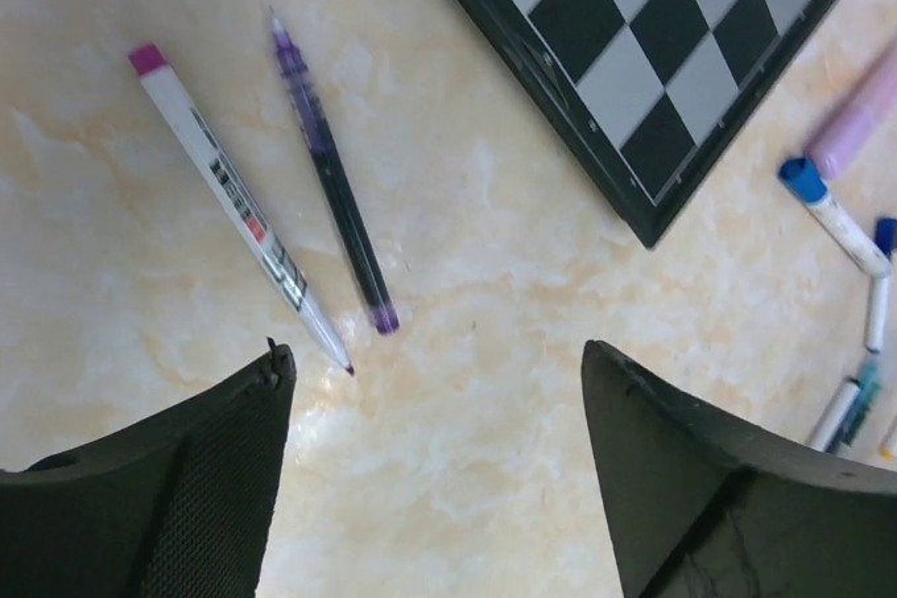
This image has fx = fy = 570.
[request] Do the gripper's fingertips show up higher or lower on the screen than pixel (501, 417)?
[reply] In the frame, the gripper's fingertips appear higher than pixel (501, 417).
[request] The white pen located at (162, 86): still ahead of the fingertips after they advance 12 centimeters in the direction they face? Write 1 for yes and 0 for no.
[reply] 0
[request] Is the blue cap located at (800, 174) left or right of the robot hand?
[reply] My answer: right.
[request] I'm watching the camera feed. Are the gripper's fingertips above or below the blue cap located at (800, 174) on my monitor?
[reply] In the picture, the gripper's fingertips are below the blue cap located at (800, 174).
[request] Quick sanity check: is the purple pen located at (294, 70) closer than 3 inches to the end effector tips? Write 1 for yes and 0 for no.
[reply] 0
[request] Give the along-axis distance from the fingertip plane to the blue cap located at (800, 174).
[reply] Around 17.2 centimeters to go.
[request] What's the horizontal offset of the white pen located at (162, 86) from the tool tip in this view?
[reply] For the white pen located at (162, 86): 8.5 centimeters to the left.
